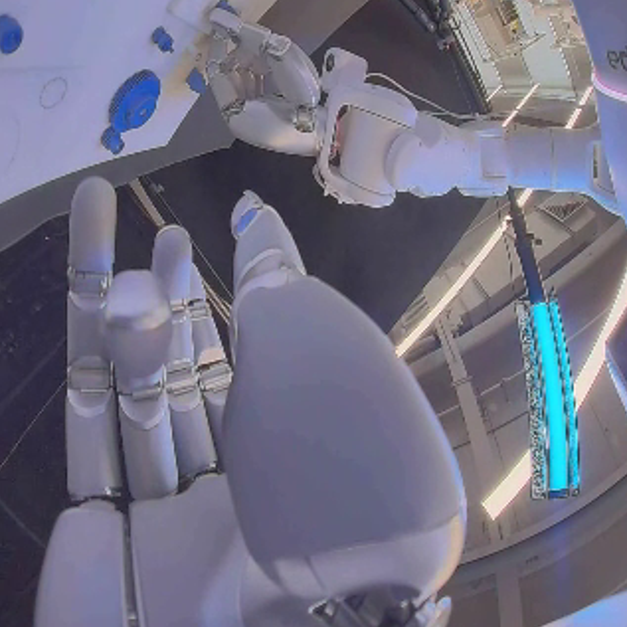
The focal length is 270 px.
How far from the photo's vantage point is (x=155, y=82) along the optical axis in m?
0.196

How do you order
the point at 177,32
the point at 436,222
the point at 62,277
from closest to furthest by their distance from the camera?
the point at 177,32
the point at 62,277
the point at 436,222

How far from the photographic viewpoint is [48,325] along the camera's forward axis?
1.613 feet

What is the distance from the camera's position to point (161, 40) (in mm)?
158

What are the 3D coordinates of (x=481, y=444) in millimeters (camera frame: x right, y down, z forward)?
(1427, 853, 1926)

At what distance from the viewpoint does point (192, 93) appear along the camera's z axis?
12.13 inches

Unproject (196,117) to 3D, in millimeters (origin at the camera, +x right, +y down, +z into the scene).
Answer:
(-196, -279, 389)

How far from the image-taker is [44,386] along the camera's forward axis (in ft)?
1.478

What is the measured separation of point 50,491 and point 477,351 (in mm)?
3378

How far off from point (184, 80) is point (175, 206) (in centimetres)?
75.3

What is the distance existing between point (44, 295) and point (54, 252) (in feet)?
0.371

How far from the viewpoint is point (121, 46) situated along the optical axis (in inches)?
5.25

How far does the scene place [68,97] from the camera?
0.120 metres

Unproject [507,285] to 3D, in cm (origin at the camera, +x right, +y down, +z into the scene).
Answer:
(220.6, -23.7, 262.6)

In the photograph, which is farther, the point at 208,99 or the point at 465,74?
the point at 465,74

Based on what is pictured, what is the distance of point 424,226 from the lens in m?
1.345

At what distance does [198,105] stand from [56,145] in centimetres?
26.8

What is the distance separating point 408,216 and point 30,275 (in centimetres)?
153.4

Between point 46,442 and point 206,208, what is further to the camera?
point 206,208

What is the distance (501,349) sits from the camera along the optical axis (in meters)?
2.561

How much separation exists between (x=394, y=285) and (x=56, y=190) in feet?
4.610

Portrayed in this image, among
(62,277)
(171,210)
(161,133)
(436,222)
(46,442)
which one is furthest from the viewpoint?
(436,222)
